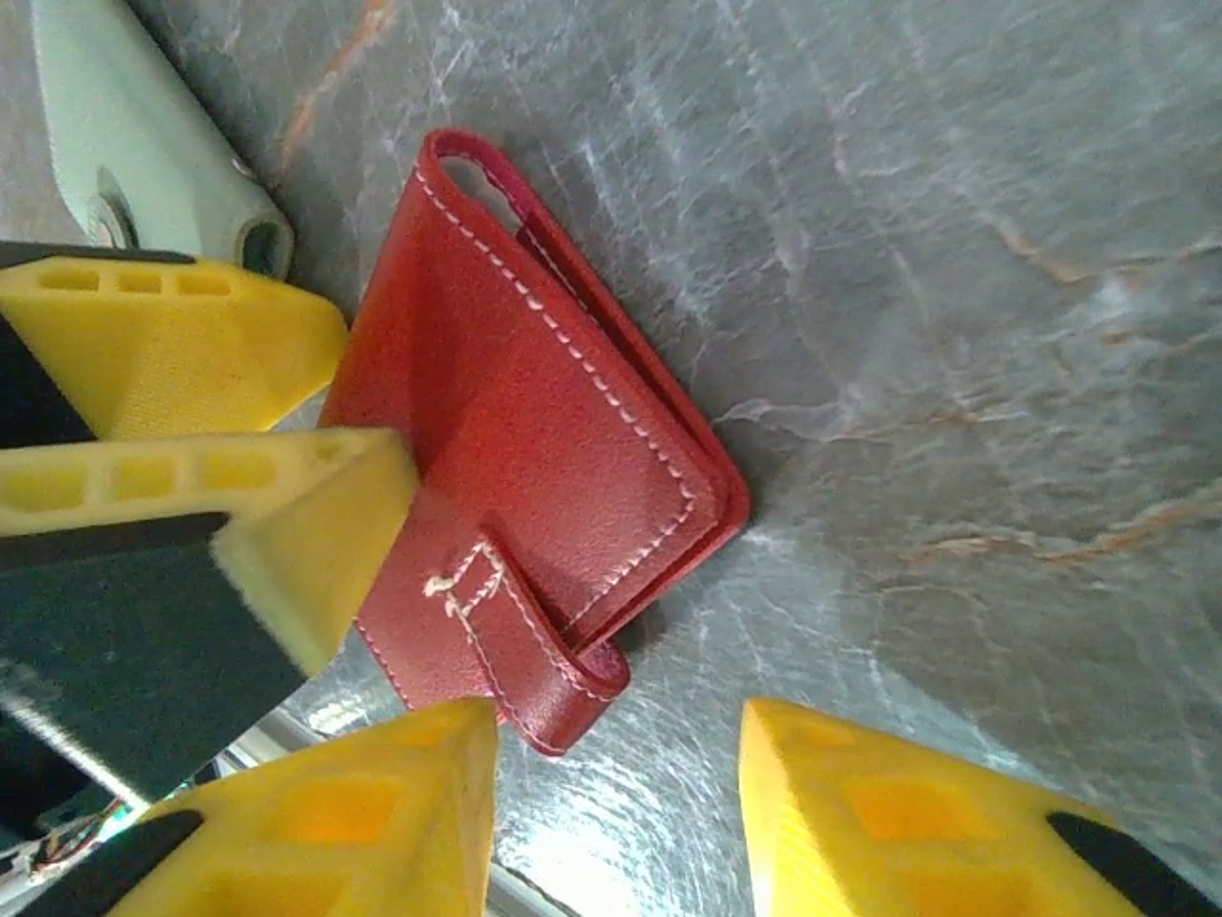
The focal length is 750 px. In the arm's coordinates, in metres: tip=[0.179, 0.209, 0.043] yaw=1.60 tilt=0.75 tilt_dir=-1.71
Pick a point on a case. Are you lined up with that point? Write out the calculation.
Case: at (132, 132)
Where the gripper would land if lowered straight down: (750, 637)
Error right in the picture: about -0.167 m
Error up in the picture: about 0.078 m
Picture right, in the arm's axes = (cos(yaw), sin(yaw)) = (cos(1.60), sin(1.60)) = (-0.029, 1.000)
Picture up, in the arm's axes = (-sin(yaw), cos(yaw)) = (-1.000, -0.029)
Move = error right * picture right + error up * picture up = -0.167 * (-0.029, 1.000) + 0.078 * (-1.000, -0.029) = (-0.073, -0.169) m
Target = tip + move = (0.179, 0.209) + (-0.073, -0.169) = (0.106, 0.040) m
Length of the move = sqrt((-0.073)^2 + (-0.169)^2) = 0.184 m
Lined up (within 0.02 m)? 0.184 >= 0.02, so no
